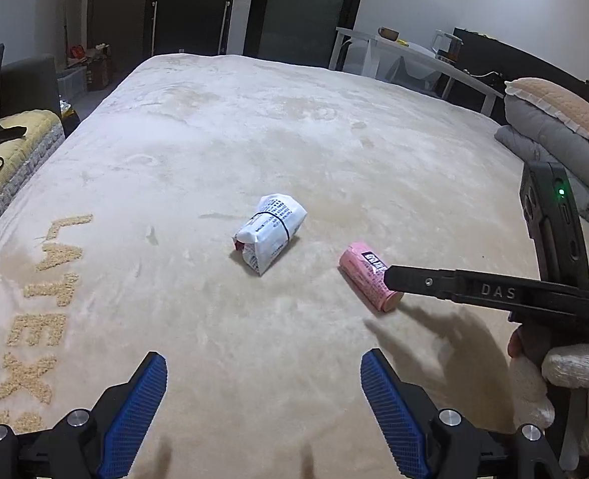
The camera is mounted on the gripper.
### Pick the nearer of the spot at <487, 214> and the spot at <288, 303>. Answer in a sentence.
Of the spot at <487, 214> and the spot at <288, 303>, the shallower in depth is the spot at <288, 303>.

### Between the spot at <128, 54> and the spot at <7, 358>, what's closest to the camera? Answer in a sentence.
Weighing the spot at <128, 54> against the spot at <7, 358> for camera distance, the nearer is the spot at <7, 358>.

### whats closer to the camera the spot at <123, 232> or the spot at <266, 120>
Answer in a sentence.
Of the spot at <123, 232> and the spot at <266, 120>, the camera is closer to the spot at <123, 232>.

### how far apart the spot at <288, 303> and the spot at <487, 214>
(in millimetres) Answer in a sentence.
The spot at <288, 303> and the spot at <487, 214> sit about 441 millimetres from each other.

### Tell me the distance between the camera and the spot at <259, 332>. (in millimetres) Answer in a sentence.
The range from the camera to the spot at <259, 332> is 217 millimetres.

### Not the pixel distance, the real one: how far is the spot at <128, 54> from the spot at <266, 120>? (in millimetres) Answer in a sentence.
The vector from the spot at <128, 54> to the spot at <266, 120> has a length of 2817 millimetres.

